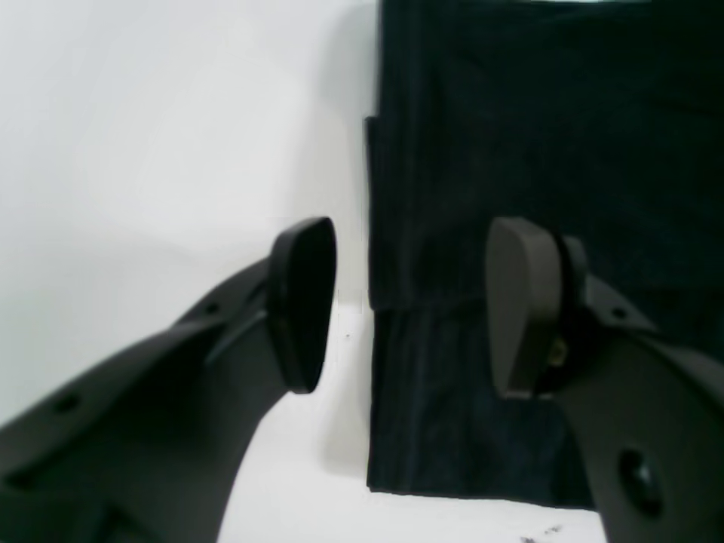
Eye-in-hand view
**Depth of the surface at [610, 230] from the viewer? I need it in centimeters.**
The camera is 19.0 cm from the surface at [610, 230].

**So how far is the T-shirt at [606, 151] from the surface at [183, 359]? I need it in centimeters.**
That's roughly 20.9 cm.

**Kindly provide the distance between the surface at [146, 41] and the surface at [6, 67]. I need it in centimeters.**
That's roughly 7.5 cm.

**What is the depth value of the T-shirt at [606, 151]? I need it in centimeters.**
Approximately 19.3 cm.

**What's the distance to the surface at [183, 359] from the camera position? I need it in centimeters.**
Approximately 7.1 cm.

**What's the range from the camera to the surface at [138, 40]? I need it in centimeters.**
21.2 cm.

**What depth does the camera see the surface at [62, 216] at? I need it in centimeters.**
The surface at [62, 216] sits about 22.0 cm away.

